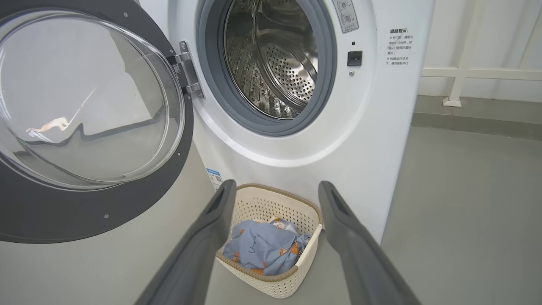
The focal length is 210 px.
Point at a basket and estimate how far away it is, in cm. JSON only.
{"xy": [264, 202], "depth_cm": 60.3}
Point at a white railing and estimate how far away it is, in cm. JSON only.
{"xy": [462, 72], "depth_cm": 82.6}
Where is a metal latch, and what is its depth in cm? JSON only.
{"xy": [183, 65], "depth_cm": 48.1}
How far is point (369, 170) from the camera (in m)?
0.391
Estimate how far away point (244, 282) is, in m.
0.494
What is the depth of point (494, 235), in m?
0.485
